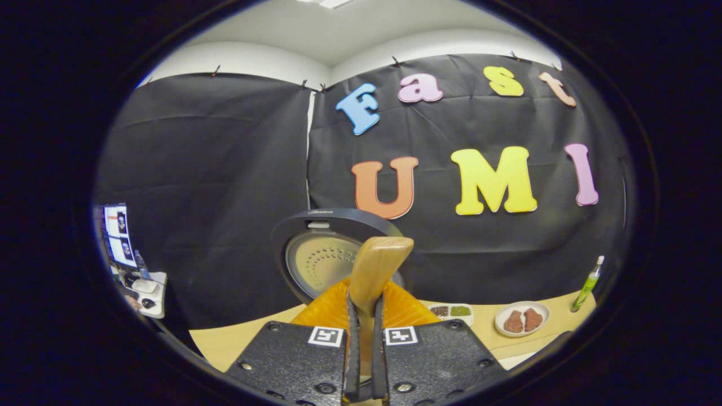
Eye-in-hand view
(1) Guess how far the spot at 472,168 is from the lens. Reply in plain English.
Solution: It's about 59.7 centimeters away.
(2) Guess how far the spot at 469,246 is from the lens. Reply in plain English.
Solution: It's about 58.7 centimeters away.
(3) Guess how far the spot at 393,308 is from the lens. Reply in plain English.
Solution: It's about 9.0 centimeters away.
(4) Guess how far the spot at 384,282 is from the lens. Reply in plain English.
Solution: It's about 9.9 centimeters away.
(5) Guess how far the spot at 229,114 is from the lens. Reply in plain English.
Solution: It's about 62.6 centimeters away.
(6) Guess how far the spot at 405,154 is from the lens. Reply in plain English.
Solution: It's about 74.2 centimeters away.
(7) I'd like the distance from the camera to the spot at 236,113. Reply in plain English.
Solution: I'd say 64.9 centimeters.
